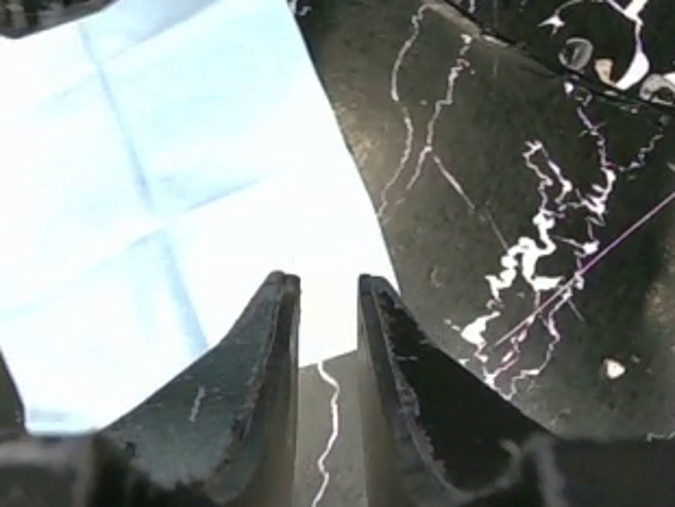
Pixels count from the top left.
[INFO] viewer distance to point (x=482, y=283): 0.232 m
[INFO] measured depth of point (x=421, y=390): 0.094 m
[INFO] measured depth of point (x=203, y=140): 0.252 m
